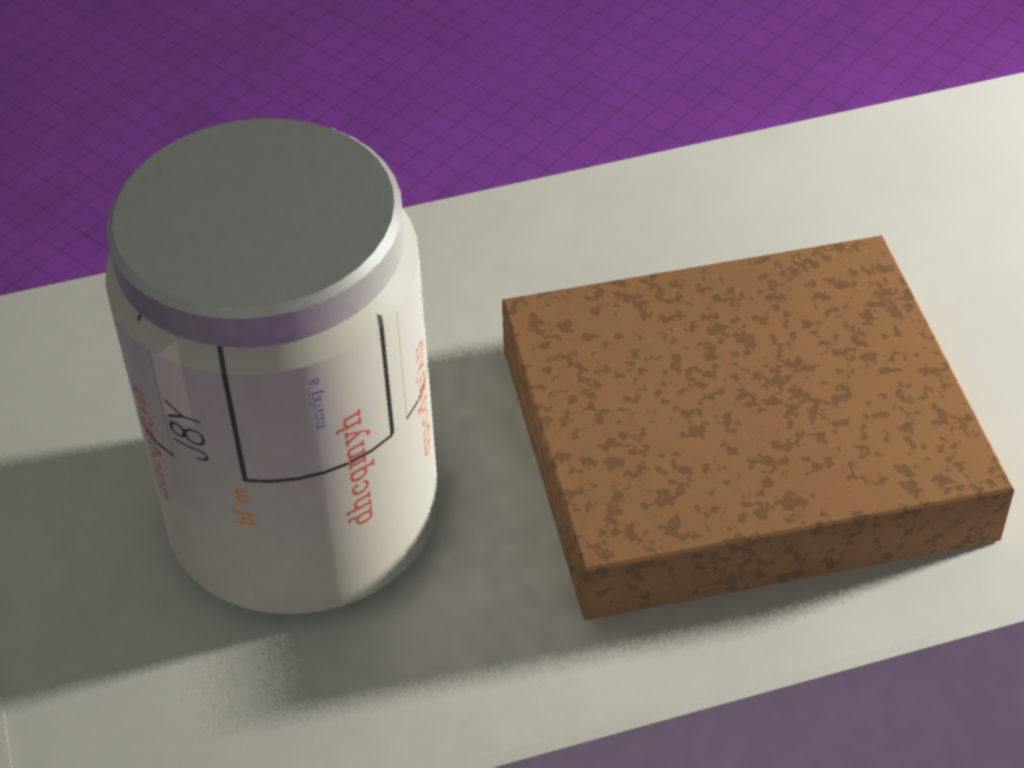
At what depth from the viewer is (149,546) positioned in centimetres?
61.5

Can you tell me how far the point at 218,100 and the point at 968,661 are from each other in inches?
41.98

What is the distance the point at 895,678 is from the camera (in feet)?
1.94

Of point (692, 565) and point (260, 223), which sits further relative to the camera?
point (692, 565)

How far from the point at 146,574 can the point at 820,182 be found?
0.30 metres

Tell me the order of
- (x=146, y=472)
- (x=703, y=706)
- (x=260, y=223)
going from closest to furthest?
(x=260, y=223) → (x=703, y=706) → (x=146, y=472)

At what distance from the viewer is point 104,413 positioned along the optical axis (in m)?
0.66

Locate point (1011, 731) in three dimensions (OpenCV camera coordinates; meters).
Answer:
(0.170, 0.118, 0.640)

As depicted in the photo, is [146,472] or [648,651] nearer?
[648,651]

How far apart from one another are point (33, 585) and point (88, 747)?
0.07 m

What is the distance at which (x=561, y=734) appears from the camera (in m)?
0.56

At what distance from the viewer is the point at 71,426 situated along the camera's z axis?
2.137 feet

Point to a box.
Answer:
[747, 426]

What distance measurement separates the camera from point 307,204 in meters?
0.52

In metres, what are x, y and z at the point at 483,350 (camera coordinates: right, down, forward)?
(-0.010, -0.012, 0.672)

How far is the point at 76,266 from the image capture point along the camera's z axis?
140.8 cm

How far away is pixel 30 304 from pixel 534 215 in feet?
0.63

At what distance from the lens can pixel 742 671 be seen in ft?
1.89
